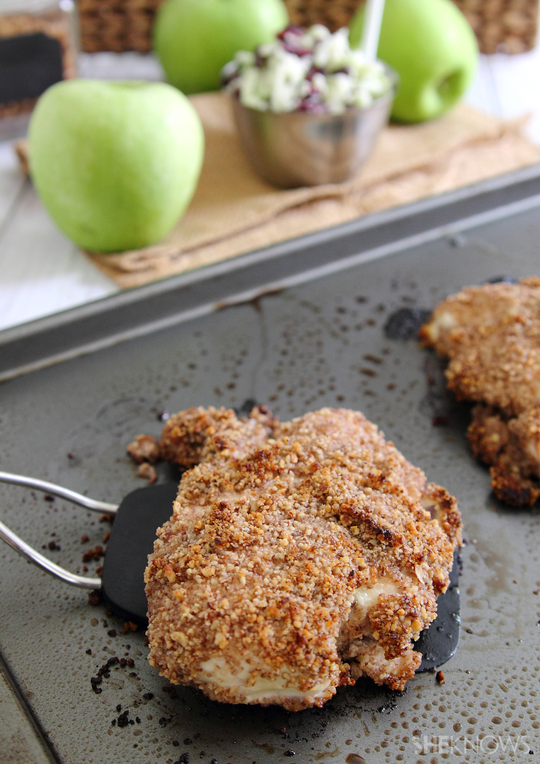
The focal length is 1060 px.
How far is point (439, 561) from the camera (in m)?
0.355
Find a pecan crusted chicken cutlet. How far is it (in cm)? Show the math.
Pixel: (294, 556)
Edge pixels: (150, 643), (425, 478)
Span in pixels = √((425 - 150)² + (643 - 478)²) = 321 px
True span ≈ 10.4 cm
Depth = focal length × true span / span in pixels = 1060 × 10.4 / 321 = 34.3 cm
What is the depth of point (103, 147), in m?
0.473
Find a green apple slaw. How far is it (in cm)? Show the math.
Pixel: (305, 74)
Edge pixels: (221, 73), (386, 74)
Span in pixels = √((386 - 221)² + (74 - 73)²) = 165 px
True span ≈ 8.2 cm
Depth = focal length × true span / span in pixels = 1060 × 8.2 / 165 = 52.7 cm
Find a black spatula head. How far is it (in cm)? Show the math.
Pixel: (141, 544)
Edge pixels: (108, 544), (459, 633)
Span in pixels = √((459 - 108)² + (633 - 544)²) = 362 px
True span ≈ 12.5 cm
Depth = focal length × true span / span in pixels = 1060 × 12.5 / 362 = 36.6 cm
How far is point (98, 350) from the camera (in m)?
0.445
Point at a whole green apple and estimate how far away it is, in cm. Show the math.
Pixel: (115, 160)
Edge pixels: (39, 99), (179, 214)
Span in pixels = √((179 - 39)² + (214 - 99)²) = 181 px
True span ≈ 8.3 cm
Depth = focal length × true span / span in pixels = 1060 × 8.3 / 181 = 48.6 cm
